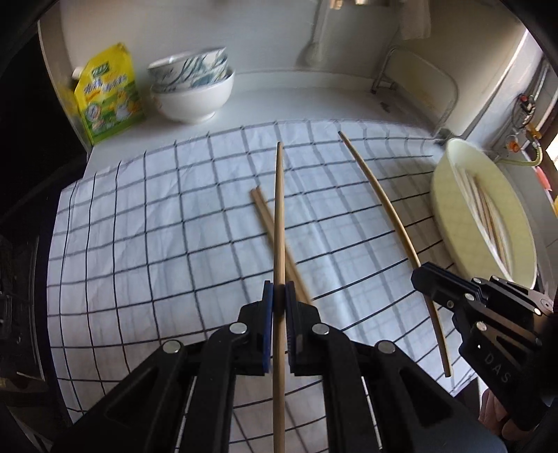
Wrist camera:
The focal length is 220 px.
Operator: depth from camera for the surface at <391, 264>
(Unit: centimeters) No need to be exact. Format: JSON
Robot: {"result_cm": 22}
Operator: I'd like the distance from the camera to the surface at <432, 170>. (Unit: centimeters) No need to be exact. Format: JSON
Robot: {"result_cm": 31}
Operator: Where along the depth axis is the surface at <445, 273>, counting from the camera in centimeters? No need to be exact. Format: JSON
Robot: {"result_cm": 11}
